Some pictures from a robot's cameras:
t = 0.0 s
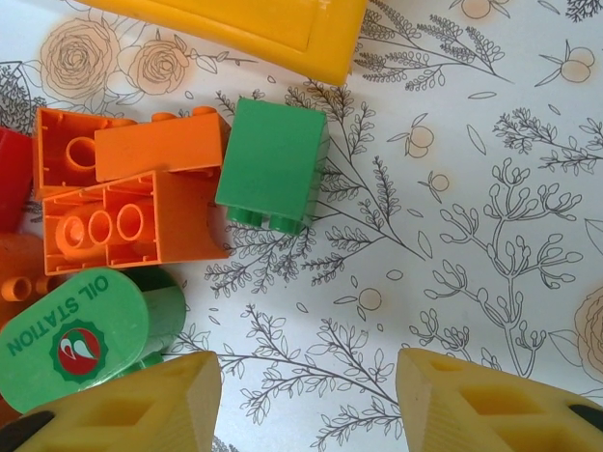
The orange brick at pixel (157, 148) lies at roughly 0.13 metres from the camera.
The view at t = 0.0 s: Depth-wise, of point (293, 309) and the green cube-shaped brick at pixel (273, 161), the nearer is the green cube-shaped brick at pixel (273, 161).
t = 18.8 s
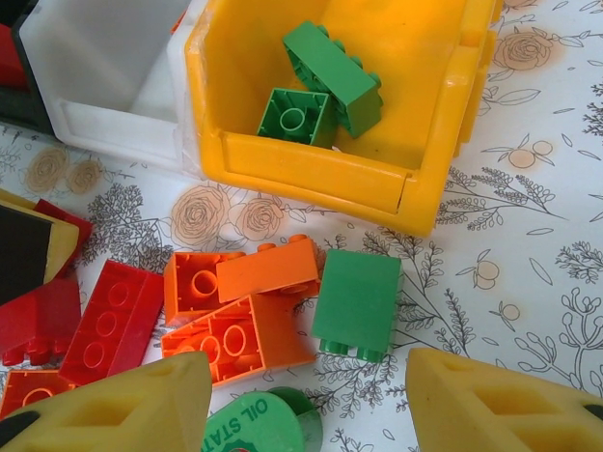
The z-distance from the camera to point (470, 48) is 0.13 metres.
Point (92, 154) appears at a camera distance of 0.28 metres.
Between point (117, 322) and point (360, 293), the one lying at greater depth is point (117, 322).
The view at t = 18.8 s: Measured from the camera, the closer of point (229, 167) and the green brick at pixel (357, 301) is the green brick at pixel (357, 301).
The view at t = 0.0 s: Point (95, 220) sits 0.14 metres from the camera.
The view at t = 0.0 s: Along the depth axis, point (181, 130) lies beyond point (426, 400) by 0.06 metres.
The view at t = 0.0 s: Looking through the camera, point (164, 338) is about 0.15 metres away.
